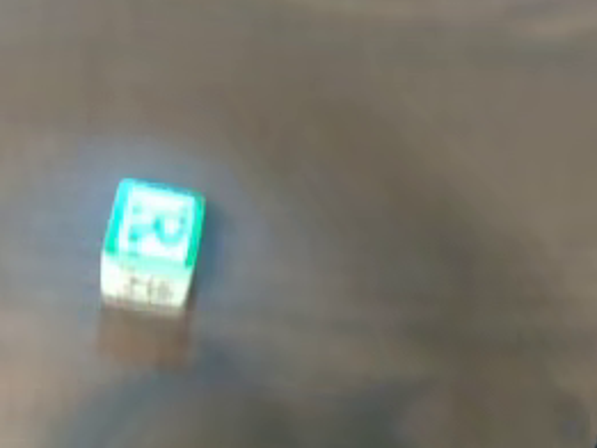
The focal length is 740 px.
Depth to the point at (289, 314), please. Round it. Roughly 11 inches.
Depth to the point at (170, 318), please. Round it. Roughly 10 inches.
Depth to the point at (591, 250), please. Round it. Roughly 13 inches.
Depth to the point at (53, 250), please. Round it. Roughly 10 inches.
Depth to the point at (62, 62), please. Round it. Roughly 12 inches.
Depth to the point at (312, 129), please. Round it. Roughly 12 inches.
